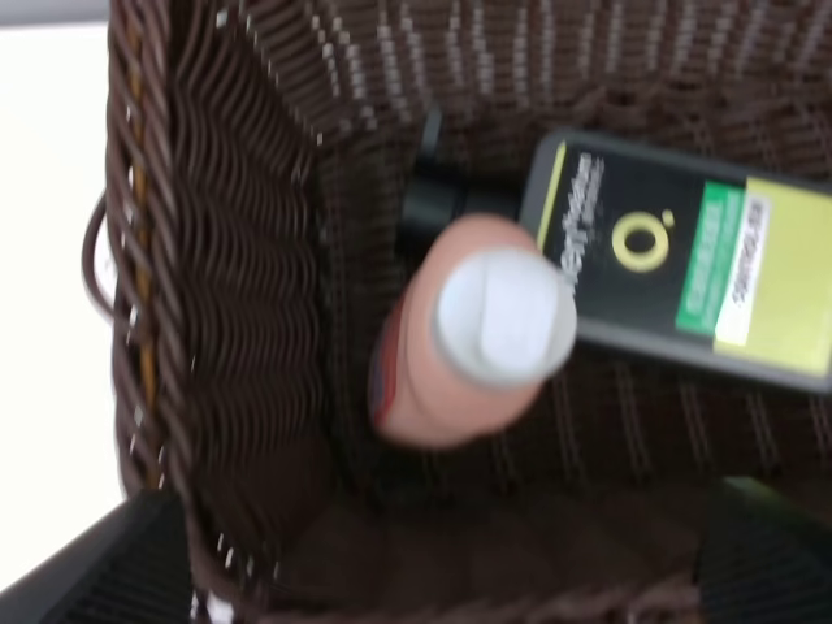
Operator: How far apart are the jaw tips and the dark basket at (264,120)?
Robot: 164 millimetres, roughly.
